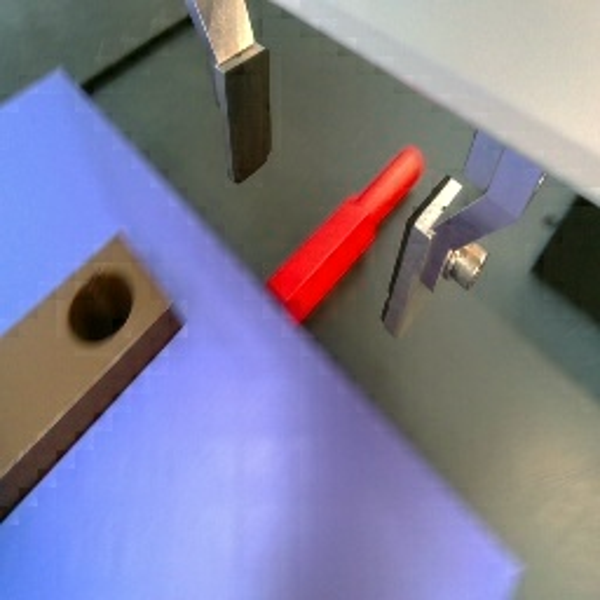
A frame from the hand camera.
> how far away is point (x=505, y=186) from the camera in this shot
9.1 cm
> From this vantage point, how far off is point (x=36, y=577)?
8.7 cm
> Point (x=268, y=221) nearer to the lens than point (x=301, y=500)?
No
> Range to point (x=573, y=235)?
15.7 cm
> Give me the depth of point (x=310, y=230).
19.9 cm
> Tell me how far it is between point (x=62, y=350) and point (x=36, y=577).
4.2 cm
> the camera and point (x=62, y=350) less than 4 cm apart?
No
